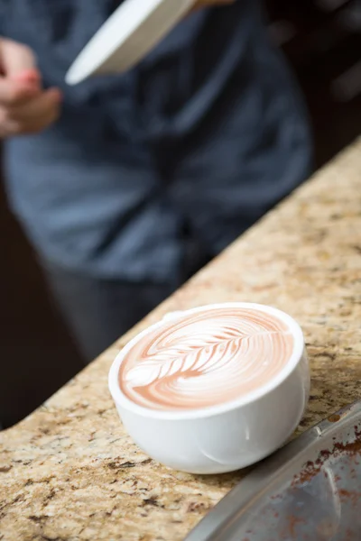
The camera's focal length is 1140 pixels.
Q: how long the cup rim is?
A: ~0.112 meters
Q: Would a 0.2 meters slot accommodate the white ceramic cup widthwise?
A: Yep
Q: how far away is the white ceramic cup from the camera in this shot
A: ~0.623 meters
